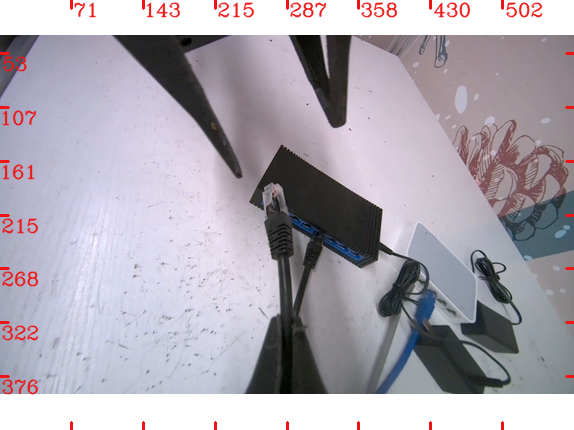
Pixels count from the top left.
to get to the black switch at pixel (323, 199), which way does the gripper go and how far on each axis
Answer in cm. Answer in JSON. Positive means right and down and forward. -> {"right_cm": 4.2, "down_cm": -0.2, "forward_cm": 13.4}
